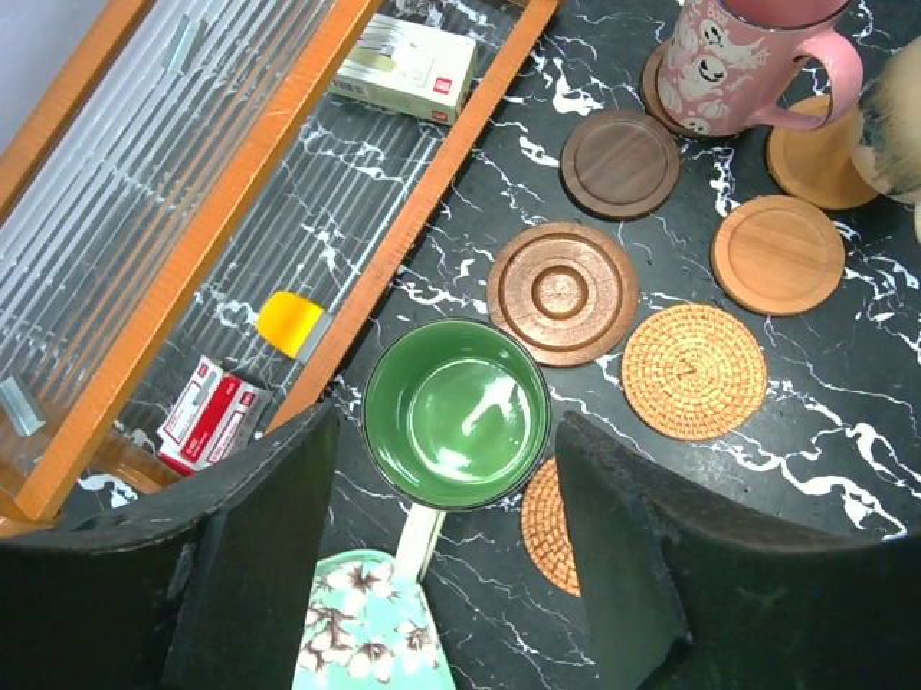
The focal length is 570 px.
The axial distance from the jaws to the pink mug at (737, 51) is 0.27 m.
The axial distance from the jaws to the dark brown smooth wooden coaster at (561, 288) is 0.22 m.
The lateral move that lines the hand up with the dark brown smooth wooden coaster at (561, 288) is 0.08 m to the right.
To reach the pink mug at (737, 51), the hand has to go right.
